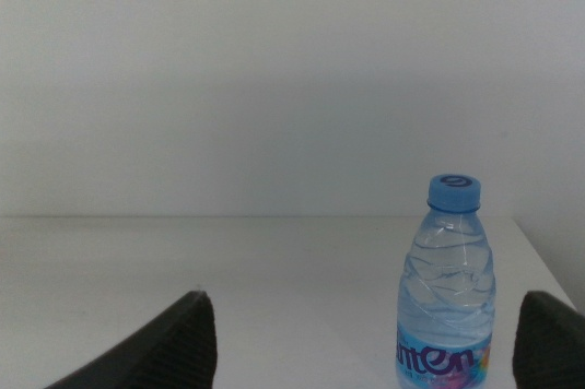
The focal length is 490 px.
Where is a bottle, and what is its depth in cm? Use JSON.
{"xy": [447, 279], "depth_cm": 30.3}
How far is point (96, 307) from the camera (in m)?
0.470
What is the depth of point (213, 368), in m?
0.117
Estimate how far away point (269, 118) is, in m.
0.599
